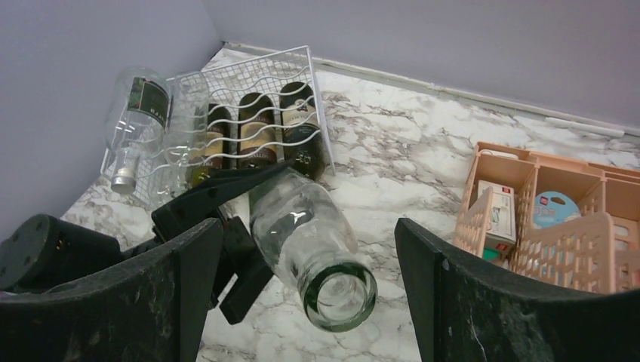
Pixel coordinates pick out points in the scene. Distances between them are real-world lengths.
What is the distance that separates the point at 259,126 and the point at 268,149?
0.178 ft

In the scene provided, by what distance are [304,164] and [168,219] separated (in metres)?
0.347

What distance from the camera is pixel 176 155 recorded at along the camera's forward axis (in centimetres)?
53.7

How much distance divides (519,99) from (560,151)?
5.17 inches

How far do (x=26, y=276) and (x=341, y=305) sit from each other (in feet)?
0.760

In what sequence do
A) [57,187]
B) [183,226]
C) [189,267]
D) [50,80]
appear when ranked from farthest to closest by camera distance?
[57,187] > [50,80] > [183,226] > [189,267]

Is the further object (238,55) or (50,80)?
(238,55)

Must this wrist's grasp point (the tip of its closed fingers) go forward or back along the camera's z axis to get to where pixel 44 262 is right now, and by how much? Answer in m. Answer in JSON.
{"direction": "forward", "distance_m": 0.079}

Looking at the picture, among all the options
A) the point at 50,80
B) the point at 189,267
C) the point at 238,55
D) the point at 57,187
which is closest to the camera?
the point at 189,267

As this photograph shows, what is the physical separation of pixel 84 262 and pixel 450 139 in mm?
585

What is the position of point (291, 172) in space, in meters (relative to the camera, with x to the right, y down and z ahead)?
(-0.028, -0.010, 0.308)

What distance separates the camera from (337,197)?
0.596 m

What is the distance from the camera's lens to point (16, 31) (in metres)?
0.565

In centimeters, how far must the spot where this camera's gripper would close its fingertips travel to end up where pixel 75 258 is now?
20.6

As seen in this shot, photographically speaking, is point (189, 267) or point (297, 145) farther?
point (297, 145)

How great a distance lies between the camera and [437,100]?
2.229 ft

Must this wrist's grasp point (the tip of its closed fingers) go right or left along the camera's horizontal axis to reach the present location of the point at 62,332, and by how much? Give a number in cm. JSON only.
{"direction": "left", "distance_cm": 4.1}

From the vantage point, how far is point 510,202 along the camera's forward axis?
1.601 ft

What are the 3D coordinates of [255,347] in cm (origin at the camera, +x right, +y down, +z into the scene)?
(-9.9, 24.5, 48.6)

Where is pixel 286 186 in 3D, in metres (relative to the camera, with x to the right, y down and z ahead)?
(-0.029, 0.003, 0.271)

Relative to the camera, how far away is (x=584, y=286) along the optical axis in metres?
0.245

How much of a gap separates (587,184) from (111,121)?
2.401 ft

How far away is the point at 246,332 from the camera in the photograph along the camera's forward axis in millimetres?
500

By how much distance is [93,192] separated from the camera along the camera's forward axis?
0.709 metres

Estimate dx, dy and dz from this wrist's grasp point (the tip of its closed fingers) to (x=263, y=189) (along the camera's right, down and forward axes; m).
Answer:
(-0.047, -0.013, 0.143)

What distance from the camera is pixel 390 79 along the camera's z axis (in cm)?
73.7

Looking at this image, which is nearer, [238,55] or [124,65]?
[124,65]
